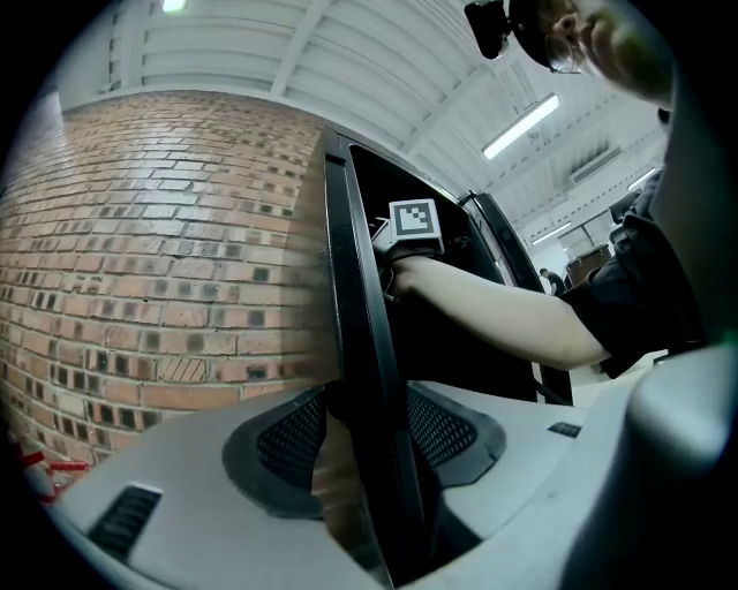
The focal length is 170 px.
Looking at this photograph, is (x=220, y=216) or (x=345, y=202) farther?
(x=220, y=216)

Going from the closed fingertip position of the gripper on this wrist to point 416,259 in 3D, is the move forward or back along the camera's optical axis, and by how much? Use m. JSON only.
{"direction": "forward", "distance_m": 0.121}

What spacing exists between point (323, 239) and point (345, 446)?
0.133 m

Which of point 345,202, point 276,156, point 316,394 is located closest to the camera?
point 316,394

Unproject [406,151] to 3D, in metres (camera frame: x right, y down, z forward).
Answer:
(0.399, -1.553, 1.584)

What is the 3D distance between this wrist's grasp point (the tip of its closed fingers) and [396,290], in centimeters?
15.5

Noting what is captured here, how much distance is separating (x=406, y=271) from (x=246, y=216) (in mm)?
496

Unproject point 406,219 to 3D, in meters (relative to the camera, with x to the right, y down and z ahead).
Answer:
(0.048, -0.098, 0.220)

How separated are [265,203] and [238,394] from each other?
54.2 cm

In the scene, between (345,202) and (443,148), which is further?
(443,148)

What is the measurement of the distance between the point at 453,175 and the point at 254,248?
255.8 cm

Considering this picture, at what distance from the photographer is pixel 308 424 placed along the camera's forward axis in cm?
8.2

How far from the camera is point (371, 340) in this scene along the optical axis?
0.310 feet

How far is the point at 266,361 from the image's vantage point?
1.118ft

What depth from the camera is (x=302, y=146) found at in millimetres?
684

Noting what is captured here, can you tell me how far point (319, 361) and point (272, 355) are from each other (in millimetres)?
312

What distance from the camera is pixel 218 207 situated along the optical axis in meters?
0.380

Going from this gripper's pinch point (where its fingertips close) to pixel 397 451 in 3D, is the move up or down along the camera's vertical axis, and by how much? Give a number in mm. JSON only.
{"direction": "down", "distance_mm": 39}

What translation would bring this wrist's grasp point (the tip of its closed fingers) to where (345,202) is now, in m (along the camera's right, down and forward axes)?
(-0.027, -0.125, 0.017)

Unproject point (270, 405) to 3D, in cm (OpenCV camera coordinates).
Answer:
(-5.1, 5.8, 7.3)

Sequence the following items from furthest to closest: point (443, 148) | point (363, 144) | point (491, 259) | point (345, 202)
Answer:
point (443, 148) → point (491, 259) → point (363, 144) → point (345, 202)

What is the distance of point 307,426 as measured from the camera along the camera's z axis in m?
0.081

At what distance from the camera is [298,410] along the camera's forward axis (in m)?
0.075

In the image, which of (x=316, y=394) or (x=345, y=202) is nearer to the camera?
(x=316, y=394)

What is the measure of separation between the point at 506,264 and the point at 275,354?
0.534 meters

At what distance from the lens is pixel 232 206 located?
406 millimetres

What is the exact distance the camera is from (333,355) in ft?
0.327
